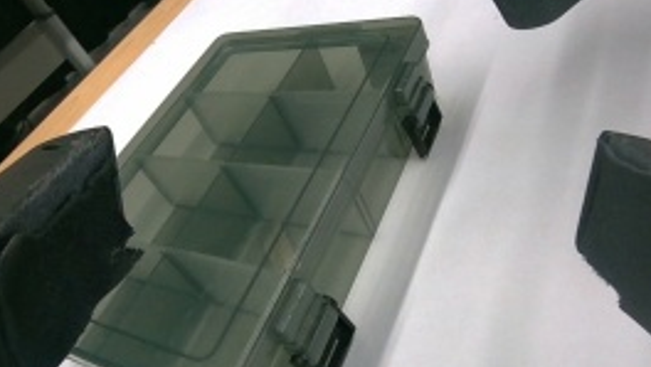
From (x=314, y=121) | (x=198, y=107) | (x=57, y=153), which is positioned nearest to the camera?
(x=57, y=153)

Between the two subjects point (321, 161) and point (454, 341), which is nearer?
point (454, 341)

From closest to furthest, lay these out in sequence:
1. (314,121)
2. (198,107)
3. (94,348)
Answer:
(94,348)
(314,121)
(198,107)

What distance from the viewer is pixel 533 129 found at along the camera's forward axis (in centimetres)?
24.8

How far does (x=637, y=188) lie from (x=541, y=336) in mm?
118

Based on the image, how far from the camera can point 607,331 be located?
17.8 centimetres

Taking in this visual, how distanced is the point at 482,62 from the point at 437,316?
0.15 meters

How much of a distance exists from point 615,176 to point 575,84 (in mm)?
192

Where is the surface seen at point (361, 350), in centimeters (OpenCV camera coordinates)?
(1.3, 6.4, 20.5)

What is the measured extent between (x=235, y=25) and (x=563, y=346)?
35.6 cm

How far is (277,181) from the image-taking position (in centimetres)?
23.3

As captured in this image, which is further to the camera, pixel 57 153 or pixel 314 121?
pixel 314 121

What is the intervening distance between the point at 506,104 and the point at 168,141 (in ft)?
0.58

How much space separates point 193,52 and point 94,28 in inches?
74.80

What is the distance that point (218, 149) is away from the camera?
0.31m

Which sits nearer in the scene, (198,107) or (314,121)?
(314,121)

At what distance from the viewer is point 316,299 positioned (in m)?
0.19

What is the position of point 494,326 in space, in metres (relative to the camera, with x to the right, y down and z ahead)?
(0.060, 0.051, 0.193)

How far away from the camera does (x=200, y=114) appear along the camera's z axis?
0.30 meters

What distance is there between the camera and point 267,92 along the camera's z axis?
0.888 ft

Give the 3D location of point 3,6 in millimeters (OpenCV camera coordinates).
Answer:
(-996, -549, 1613)

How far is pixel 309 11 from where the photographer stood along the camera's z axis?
1.345ft

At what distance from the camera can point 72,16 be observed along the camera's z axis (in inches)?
76.50
